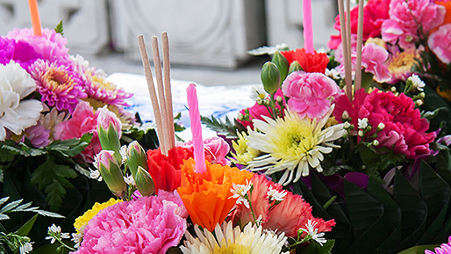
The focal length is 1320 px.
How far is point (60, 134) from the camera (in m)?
0.91
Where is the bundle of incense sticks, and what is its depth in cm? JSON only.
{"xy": [348, 24], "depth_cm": 87.9}
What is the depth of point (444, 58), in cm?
105.3
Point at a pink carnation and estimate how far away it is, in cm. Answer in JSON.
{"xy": [125, 246], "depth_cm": 71.0}
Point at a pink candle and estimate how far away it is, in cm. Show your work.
Location: (196, 129)
Edges: (190, 83), (201, 173)
Size in the image = sqrt((201 - 190)^2 + (173 - 83)^2) = 91 px
True size ≈ 5.1 cm
Distance = focal length * true size / size in the image = 1320 * 5.1 / 91 = 74.0 cm
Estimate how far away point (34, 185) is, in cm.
90.0
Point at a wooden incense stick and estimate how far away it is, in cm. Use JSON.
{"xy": [360, 29], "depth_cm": 87.9}
